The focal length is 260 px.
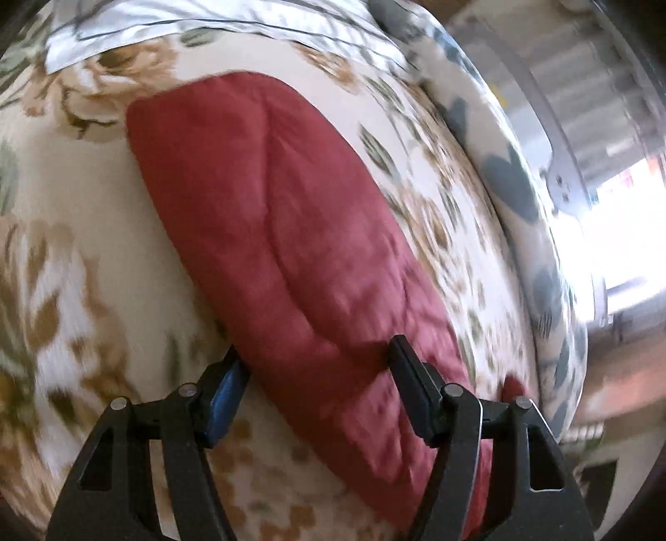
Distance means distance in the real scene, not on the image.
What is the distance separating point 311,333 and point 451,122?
64.5cm

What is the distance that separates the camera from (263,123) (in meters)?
0.11

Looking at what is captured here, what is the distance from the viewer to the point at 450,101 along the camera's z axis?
0.47 metres

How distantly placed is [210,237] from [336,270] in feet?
0.18

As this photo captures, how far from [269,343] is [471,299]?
0.949ft

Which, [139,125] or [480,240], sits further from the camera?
[480,240]

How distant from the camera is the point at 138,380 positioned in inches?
3.11

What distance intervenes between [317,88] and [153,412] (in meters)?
0.28

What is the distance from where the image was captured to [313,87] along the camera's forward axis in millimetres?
207

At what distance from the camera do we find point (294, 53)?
0.691 feet

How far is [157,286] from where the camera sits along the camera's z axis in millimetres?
95

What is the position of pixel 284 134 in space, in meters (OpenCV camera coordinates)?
(-0.017, -0.068, 0.113)

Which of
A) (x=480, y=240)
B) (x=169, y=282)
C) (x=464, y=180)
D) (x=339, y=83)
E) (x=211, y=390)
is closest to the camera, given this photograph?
(x=211, y=390)

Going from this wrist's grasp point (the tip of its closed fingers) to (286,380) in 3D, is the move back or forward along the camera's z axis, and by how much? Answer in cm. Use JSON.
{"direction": "back", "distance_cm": 3.7}

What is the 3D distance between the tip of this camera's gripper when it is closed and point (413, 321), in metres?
0.06

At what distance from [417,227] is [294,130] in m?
0.17

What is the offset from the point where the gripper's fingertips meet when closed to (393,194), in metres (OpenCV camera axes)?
(0.070, -0.108, 0.097)

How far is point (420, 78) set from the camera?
1.490ft

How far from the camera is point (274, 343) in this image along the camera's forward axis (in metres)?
0.09

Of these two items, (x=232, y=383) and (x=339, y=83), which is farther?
(x=339, y=83)

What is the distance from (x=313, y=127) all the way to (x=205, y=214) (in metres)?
0.08

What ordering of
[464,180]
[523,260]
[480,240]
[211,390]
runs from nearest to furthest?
[211,390]
[480,240]
[464,180]
[523,260]

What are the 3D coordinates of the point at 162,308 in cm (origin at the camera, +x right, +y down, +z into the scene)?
(-6.7, 1.5, 9.4)

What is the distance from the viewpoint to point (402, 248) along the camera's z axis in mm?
150

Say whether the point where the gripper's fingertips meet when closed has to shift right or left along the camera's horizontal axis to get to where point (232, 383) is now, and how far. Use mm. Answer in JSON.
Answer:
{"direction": "left", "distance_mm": 32}

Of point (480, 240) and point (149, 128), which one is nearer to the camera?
point (149, 128)

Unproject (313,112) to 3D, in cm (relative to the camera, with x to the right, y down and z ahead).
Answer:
(-0.4, -9.3, 12.8)
